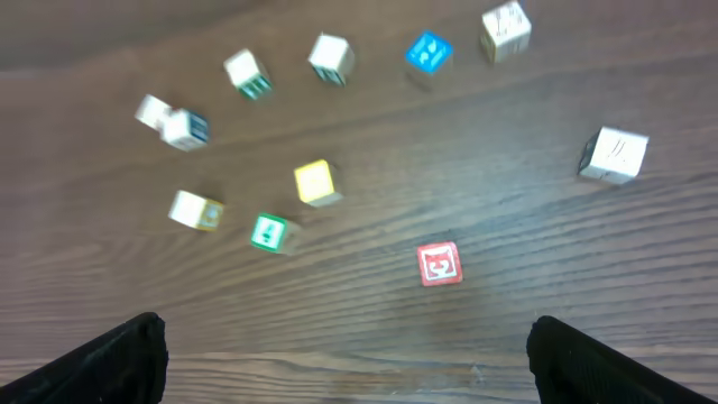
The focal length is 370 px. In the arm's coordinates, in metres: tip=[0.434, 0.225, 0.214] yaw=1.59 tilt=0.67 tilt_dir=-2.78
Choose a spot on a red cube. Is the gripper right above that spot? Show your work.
Red cube: at (440, 264)
Spot straight below the gripper: (425, 292)
Error right in the picture ≈ 0.014 m
Error up in the picture ≈ 0.022 m
Picture right, in the arm's axes = (cos(yaw), sin(yaw)) = (cos(1.59), sin(1.59)) = (-0.019, 1.000)
Picture up, in the arm's axes = (-sin(yaw), cos(yaw)) = (-1.000, -0.019)
Move = error right × picture right + error up × picture up = 0.014 × (-0.019, 1.000) + 0.022 × (-1.000, -0.019) = (-0.022, 0.014) m
Target = tip + move = (0.434, 0.225) + (-0.022, 0.014) = (0.412, 0.239) m
Length of the move = √((-0.022)² + 0.014²) = 0.026 m
Lined up (within 0.02 m)? 0.026 ≥ 0.02, so no
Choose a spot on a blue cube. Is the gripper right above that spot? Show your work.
Blue cube: at (427, 51)
Spot straight below the gripper: (425, 292)
Error right in the picture ≈ 0.011 m
Error up in the picture ≈ 0.202 m
Picture right, in the arm's axes = (cos(yaw), sin(yaw)) = (cos(1.59), sin(1.59)) = (-0.019, 1.000)
Picture up, in the arm's axes = (-sin(yaw), cos(yaw)) = (-1.000, -0.019)
Move = error right × picture right + error up × picture up = 0.011 × (-0.019, 1.000) + 0.202 × (-1.000, -0.019) = (-0.202, 0.007) m
Target = tip + move = (0.434, 0.225) + (-0.202, 0.007) = (0.232, 0.232) m
Length of the move = √((-0.202)² + 0.007²) = 0.202 m
Lined up (within 0.02 m)? 0.202 ≥ 0.02, so no
